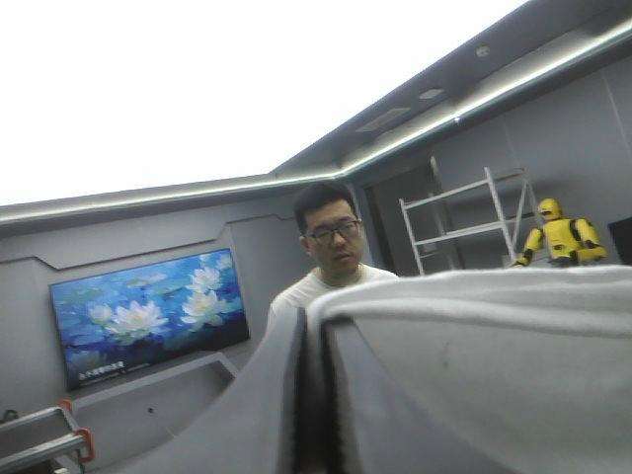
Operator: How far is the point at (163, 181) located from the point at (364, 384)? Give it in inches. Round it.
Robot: 151 inches
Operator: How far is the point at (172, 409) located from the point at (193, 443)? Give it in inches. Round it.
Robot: 140 inches
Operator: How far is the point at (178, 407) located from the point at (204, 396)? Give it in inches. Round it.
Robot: 8 inches
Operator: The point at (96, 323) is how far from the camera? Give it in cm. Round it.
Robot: 332 centimetres
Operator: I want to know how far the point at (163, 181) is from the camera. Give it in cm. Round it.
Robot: 374 centimetres
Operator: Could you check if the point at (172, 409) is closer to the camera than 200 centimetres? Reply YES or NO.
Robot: NO
